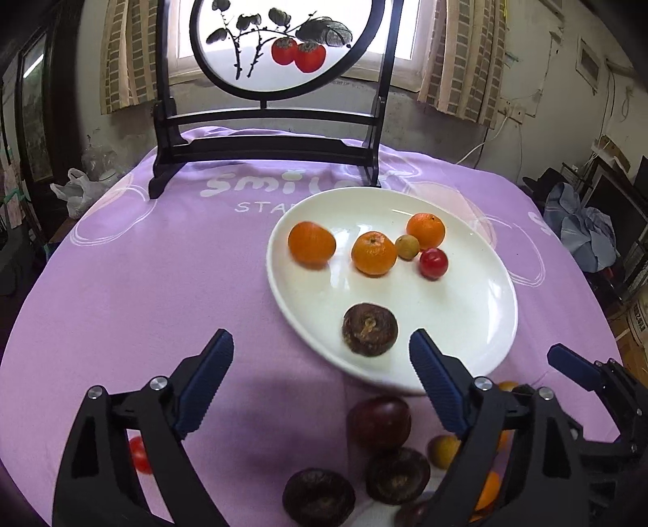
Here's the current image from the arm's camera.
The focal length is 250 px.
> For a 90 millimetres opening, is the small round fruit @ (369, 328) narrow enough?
Yep.
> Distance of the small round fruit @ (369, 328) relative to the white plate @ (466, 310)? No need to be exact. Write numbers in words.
One hundred twenty-two millimetres.
